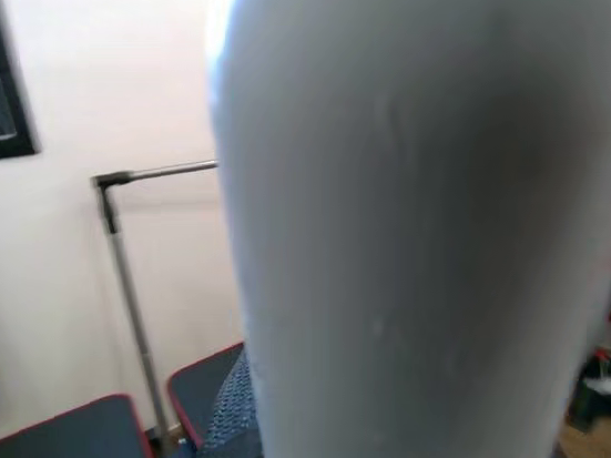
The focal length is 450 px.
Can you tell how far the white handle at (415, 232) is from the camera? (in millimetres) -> Approx. 66 millimetres.
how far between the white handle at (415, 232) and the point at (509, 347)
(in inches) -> Approx. 1.1 inches.
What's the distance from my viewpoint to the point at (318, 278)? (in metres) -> Approx. 0.073 metres.
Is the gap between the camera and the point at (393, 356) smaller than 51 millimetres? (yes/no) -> No.
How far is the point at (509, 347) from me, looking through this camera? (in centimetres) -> Approx. 7.6 centimetres.
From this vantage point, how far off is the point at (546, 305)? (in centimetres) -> Approx. 7.7 centimetres.
